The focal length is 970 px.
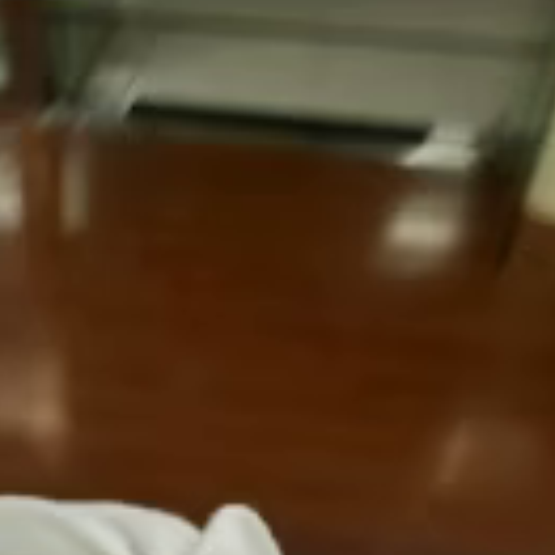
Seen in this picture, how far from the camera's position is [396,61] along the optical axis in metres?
1.042

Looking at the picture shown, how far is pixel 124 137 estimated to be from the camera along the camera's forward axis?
98.3cm

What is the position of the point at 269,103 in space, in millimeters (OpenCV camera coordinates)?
(-11, -187, 1092)

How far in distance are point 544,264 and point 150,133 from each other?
0.401 m

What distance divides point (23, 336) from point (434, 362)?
0.305m

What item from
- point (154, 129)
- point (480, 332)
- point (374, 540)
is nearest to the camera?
point (374, 540)

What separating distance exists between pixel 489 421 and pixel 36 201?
445mm

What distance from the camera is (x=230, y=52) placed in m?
1.072

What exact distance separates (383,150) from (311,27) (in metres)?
0.154

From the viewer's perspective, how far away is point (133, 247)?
0.825m

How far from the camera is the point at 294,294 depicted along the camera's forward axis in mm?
786

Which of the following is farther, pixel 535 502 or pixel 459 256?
pixel 459 256

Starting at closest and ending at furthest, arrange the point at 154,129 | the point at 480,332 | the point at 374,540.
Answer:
the point at 374,540 < the point at 480,332 < the point at 154,129

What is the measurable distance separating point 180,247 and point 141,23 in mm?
352

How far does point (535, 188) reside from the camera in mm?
916

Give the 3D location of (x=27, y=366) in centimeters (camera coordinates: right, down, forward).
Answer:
(-18.1, 6.3, 68.9)

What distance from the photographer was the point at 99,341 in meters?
0.719

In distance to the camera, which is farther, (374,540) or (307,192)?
(307,192)

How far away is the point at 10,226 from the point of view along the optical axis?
83.7cm

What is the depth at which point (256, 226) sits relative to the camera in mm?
866

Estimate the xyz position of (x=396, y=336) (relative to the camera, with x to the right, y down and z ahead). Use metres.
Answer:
(0.089, 0.045, 0.749)

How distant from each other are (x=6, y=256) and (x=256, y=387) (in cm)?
25.8
